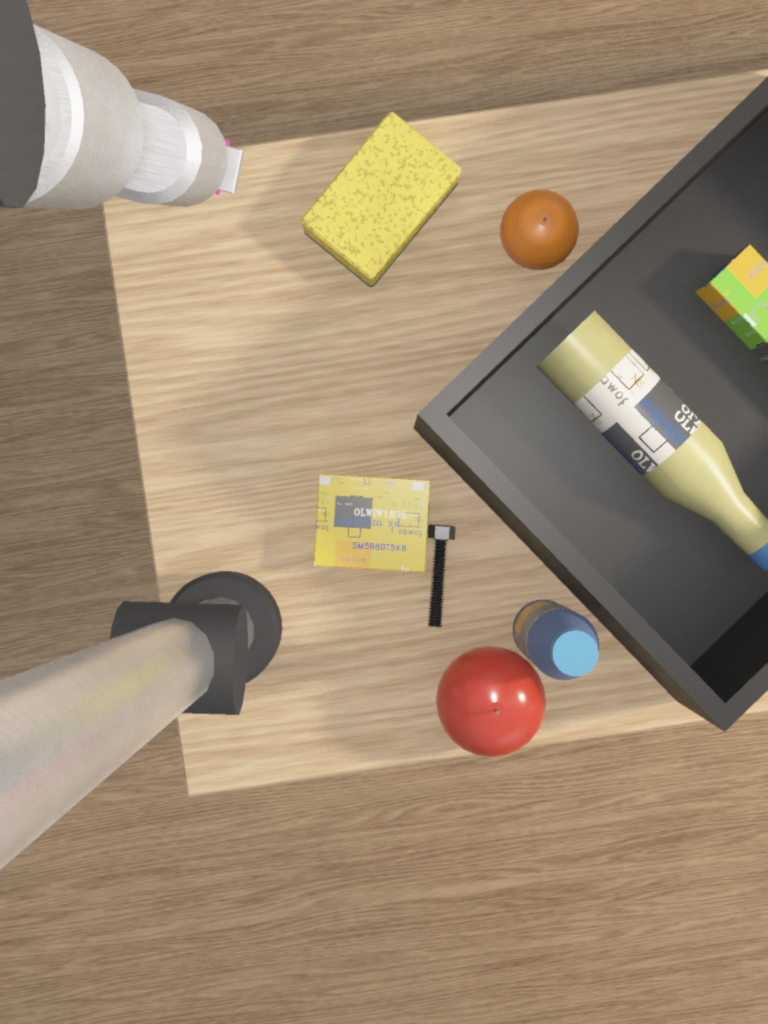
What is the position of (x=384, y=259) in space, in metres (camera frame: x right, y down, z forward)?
(0.000, -0.192, 0.809)

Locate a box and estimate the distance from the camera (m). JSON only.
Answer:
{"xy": [372, 522], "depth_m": 0.814}

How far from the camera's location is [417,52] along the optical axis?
5.022 feet

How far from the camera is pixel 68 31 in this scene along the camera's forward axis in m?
1.532

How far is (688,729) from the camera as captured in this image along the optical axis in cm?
152.5

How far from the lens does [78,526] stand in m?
1.528

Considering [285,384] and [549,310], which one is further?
[285,384]

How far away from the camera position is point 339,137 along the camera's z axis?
2.769ft

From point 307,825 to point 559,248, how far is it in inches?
39.52

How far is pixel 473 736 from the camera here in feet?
2.534

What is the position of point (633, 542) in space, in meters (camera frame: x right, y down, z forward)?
(0.197, 0.024, 0.839)

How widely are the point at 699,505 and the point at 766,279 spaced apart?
7.04 inches

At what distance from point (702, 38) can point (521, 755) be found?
1.062 meters

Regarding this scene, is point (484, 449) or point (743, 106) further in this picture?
point (484, 449)

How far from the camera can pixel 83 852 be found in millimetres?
1526

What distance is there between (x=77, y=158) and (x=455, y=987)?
1414 mm

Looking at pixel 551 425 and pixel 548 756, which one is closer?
pixel 551 425

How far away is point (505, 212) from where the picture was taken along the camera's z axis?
80.8cm
